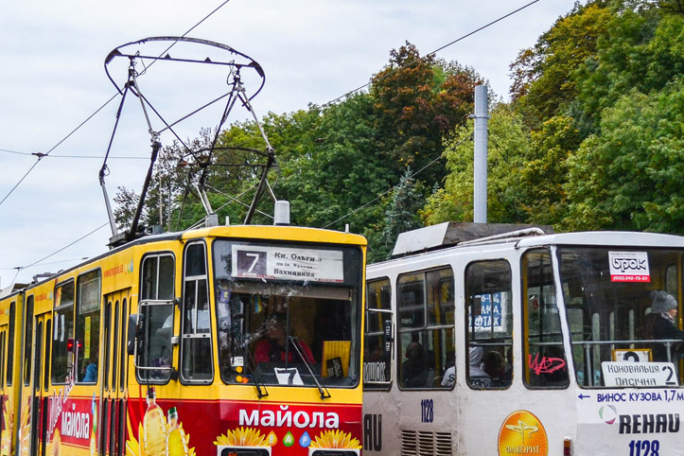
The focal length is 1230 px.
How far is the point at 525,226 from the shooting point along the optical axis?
1323cm

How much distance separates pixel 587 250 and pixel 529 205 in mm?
46872

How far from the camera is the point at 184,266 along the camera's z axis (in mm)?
11162

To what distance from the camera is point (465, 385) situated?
11.8 metres

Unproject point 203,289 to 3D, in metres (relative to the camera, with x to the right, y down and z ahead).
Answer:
(-1.23, 0.54, 10.96)

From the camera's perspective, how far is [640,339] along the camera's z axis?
11.0m

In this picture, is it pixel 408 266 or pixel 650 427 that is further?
pixel 408 266

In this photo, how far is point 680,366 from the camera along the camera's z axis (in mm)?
11056

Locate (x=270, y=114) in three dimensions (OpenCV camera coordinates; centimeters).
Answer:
(-456, -718, 7823)

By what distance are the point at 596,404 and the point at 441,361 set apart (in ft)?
7.10

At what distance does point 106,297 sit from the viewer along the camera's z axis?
13.0 meters

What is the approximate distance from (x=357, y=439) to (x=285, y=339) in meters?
1.14

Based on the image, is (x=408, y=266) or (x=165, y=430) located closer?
(x=165, y=430)

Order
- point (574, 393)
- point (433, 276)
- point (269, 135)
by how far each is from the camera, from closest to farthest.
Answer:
point (574, 393) → point (433, 276) → point (269, 135)

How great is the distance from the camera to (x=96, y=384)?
1306 centimetres

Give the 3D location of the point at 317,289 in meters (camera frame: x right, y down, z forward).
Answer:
(-0.23, 0.56, 11.28)

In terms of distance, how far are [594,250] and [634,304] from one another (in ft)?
2.01

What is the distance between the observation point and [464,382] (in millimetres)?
11854

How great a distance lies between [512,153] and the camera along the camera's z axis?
200ft

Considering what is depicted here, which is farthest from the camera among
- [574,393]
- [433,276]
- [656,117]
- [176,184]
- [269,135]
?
[269,135]

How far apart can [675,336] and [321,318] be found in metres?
3.26

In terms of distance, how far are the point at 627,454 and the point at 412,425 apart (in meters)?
2.80

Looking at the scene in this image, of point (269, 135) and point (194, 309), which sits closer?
point (194, 309)
